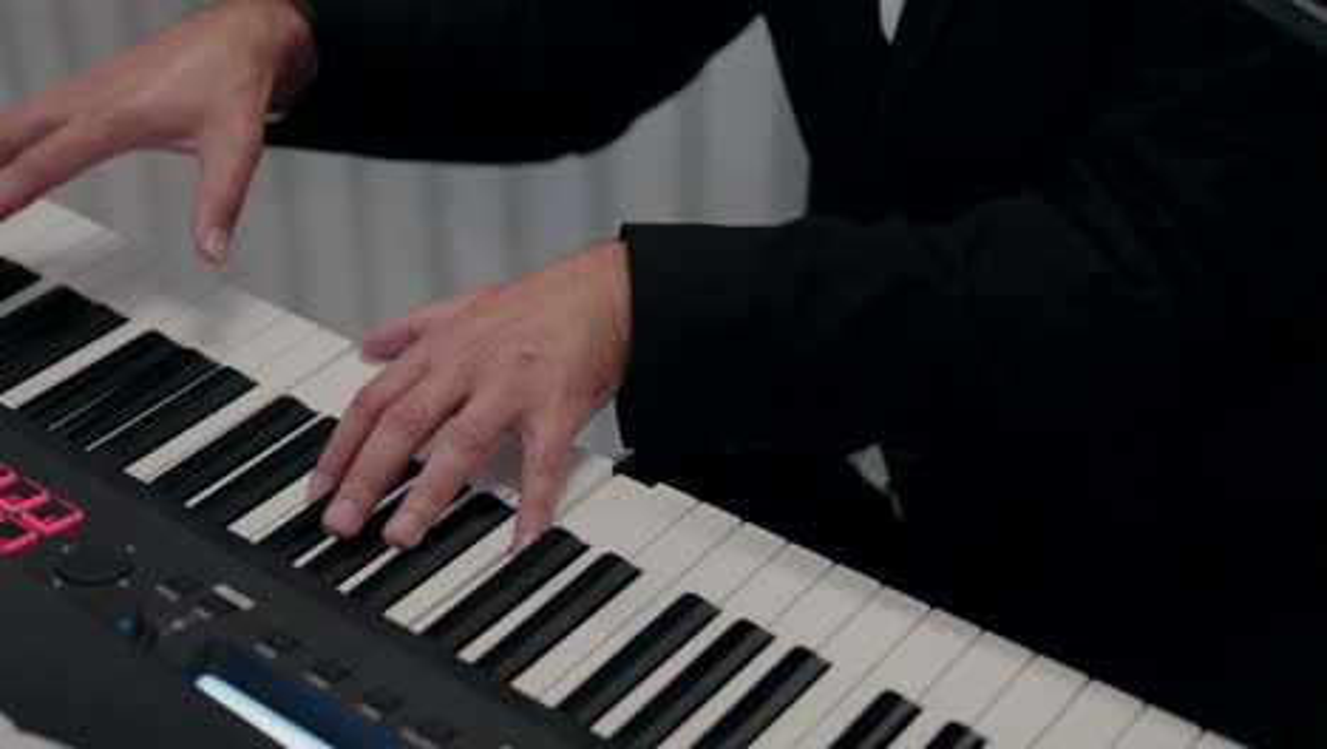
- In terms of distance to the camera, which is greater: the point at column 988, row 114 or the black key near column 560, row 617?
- The point at column 988, row 114 is deeper.
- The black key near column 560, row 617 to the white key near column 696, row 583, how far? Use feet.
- Just about 0.2 feet.
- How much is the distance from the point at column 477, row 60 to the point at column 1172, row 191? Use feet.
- My estimate is 1.7 feet.
